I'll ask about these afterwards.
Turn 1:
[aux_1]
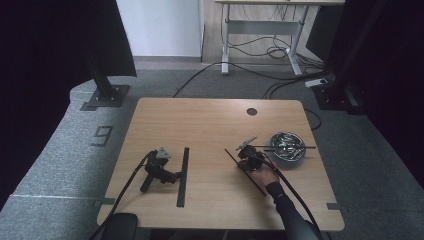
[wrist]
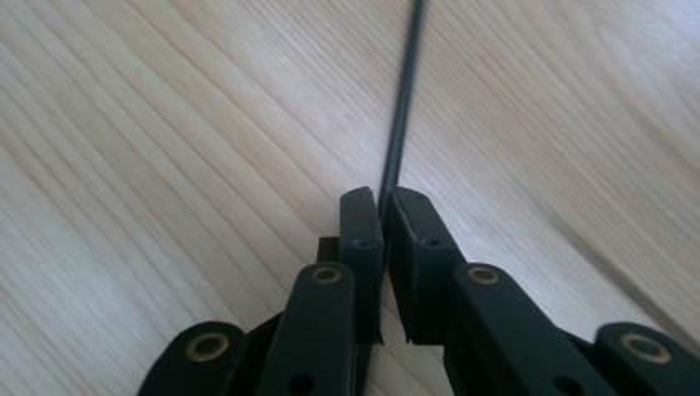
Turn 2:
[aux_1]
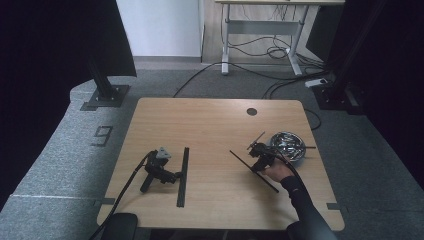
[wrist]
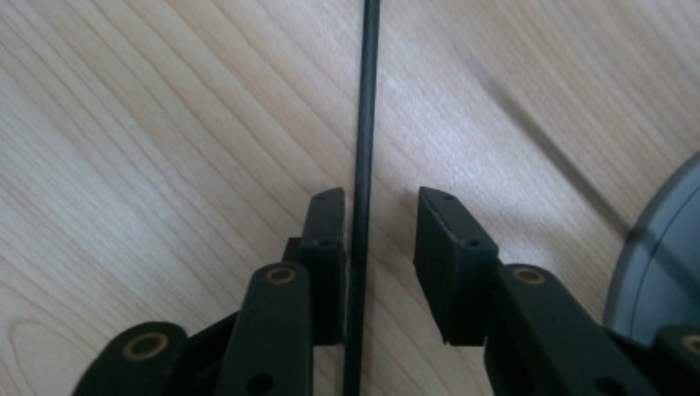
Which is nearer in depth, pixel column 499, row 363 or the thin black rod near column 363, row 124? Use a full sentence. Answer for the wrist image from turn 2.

Between the thin black rod near column 363, row 124 and pixel column 499, row 363, the nearer to the camera turns out to be pixel column 499, row 363.

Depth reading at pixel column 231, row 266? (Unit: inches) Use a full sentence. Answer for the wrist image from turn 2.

Measured from the camera, pixel column 231, row 266 is 4.6 inches away.

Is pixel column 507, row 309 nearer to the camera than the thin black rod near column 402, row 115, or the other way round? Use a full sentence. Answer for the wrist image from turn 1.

From the camera's viewpoint, the closer of the thin black rod near column 402, row 115 and pixel column 507, row 309 is pixel column 507, row 309.

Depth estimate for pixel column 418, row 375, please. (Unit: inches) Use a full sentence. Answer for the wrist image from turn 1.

Pixel column 418, row 375 lies at roughly 4.1 inches from the camera.

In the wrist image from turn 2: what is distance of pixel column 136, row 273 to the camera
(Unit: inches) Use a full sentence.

Along the camera's viewing axis, pixel column 136, row 273 is 4.6 inches out.

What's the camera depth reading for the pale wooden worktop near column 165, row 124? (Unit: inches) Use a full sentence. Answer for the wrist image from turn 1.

From the lens, the pale wooden worktop near column 165, row 124 is about 4.7 inches away.

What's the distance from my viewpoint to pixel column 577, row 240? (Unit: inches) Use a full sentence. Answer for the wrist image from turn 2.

Pixel column 577, row 240 lies at roughly 4.5 inches from the camera.

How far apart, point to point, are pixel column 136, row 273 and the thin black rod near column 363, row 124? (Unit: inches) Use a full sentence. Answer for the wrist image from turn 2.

The segment joining pixel column 136, row 273 and the thin black rod near column 363, row 124 has a length of 3.5 inches.

